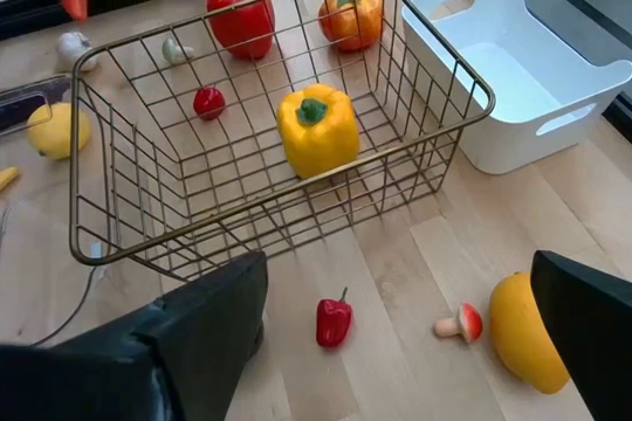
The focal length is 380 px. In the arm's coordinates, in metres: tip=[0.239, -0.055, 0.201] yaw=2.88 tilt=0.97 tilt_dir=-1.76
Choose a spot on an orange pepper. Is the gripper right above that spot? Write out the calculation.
Orange pepper: pixel (337, 21)
Spot straight below the gripper: (407, 397)
Offset right in the image ≈ -0.055 m
Offset up in the image ≈ 0.392 m
Image right, in the arm's axes = (cos(yaw), sin(yaw)) = (cos(2.88), sin(2.88)) = (-0.966, 0.259)
Image up, in the arm's axes = (-sin(yaw), cos(yaw)) = (-0.259, -0.966)
Move = offset right · image right + offset up · image up = -0.055 · (-0.966, 0.259) + 0.392 · (-0.259, -0.966) = (-0.048, -0.393) m
New position = tip + move = (0.239, -0.055) + (-0.048, -0.393) = (0.191, -0.448) m
Distance to move = √((-0.048)² + (-0.393)²) = 0.396 m
Lined up (within 0.02 m)? 0.396 ≥ 0.02, so no
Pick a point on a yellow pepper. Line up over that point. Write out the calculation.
Yellow pepper: pixel (317, 124)
Spot straight below the gripper: (407, 397)
Offset right in the image ≈ -0.062 m
Offset up in the image ≈ 0.200 m
Image right, in the arm's axes = (cos(yaw), sin(yaw)) = (cos(2.88), sin(2.88)) = (-0.966, 0.259)
Image up, in the arm's axes = (-sin(yaw), cos(yaw)) = (-0.259, -0.966)
Move = offset right · image right + offset up · image up = -0.062 · (-0.966, 0.259) + 0.200 · (-0.259, -0.966) = (0.008, -0.209) m
New position = tip + move = (0.239, -0.055) + (0.008, -0.209) = (0.247, -0.264) m
Distance to move = √(0.008² + (-0.209)²) = 0.209 m
Lined up before moving (within 0.02 m)? 0.209 ≥ 0.02, so no
